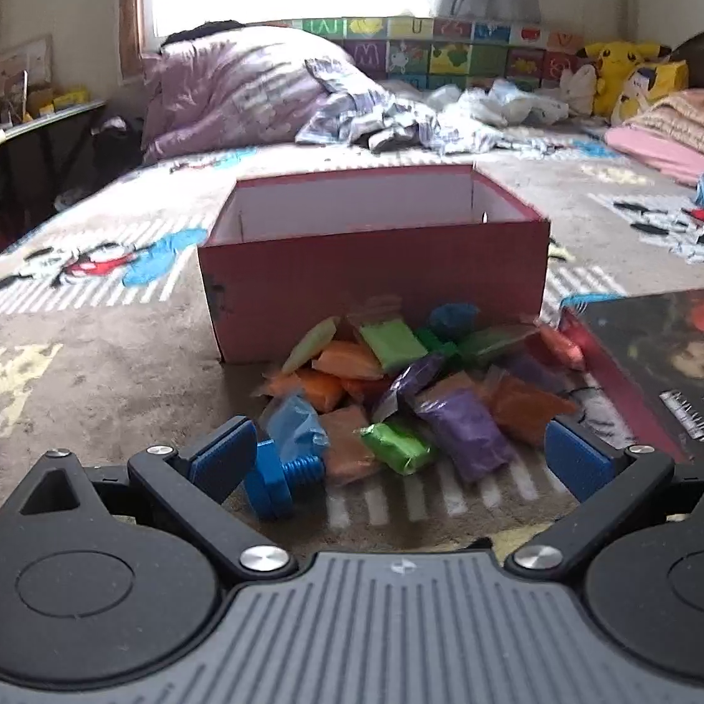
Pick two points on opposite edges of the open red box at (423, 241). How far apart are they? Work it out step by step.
Actual size ≈ 27.1 cm
Endpoints: (202, 281), (546, 220)
Apparent size = √((546 - 202)² + (281 - 220)²) = 349 px
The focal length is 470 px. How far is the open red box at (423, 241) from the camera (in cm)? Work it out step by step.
Depth = focal length · actual size / apparent size = 470 · 27.1 / 349 = 36.5 cm
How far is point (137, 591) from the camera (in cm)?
4.5
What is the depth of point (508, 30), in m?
1.654
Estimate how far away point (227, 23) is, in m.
1.305
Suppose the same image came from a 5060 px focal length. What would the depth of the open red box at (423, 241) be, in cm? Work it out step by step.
Depth = focal length · actual size / apparent size = 5060 · 27.1 / 349 = 392.9 cm
